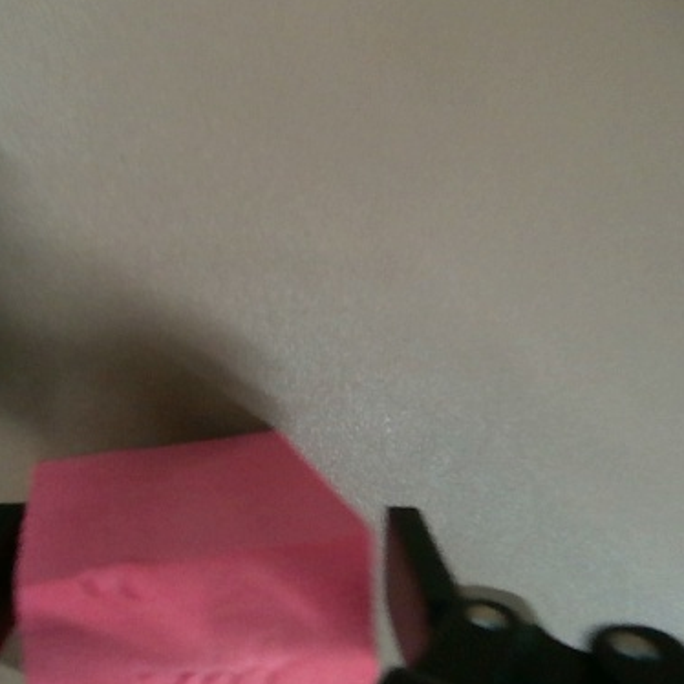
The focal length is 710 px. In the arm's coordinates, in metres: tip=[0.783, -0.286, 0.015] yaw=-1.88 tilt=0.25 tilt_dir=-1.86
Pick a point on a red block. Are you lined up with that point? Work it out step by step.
Red block: pixel (192, 527)
Where the gripper would land: (206, 555)
Offset right in the image: about -0.009 m
Offset up in the image: about 0.021 m
Image right, in the arm's axes = (cos(yaw), sin(yaw)) = (cos(-1.88), sin(-1.88)) = (-0.304, -0.953)
Image up, in the arm's axes = (-sin(yaw), cos(yaw)) = (0.953, -0.304)
Move = offset right * image right + offset up * image up = -0.009 * (-0.304, -0.953) + 0.021 * (0.953, -0.304) = (0.023, 0.002) m
Goal = tip + move = (0.783, -0.286) + (0.023, 0.002) = (0.806, -0.284) m
Length of the move = sqrt(0.023^2 + 0.002^2) = 0.023 m
Lined up (within 0.02 m)? 0.023 >= 0.02, so no
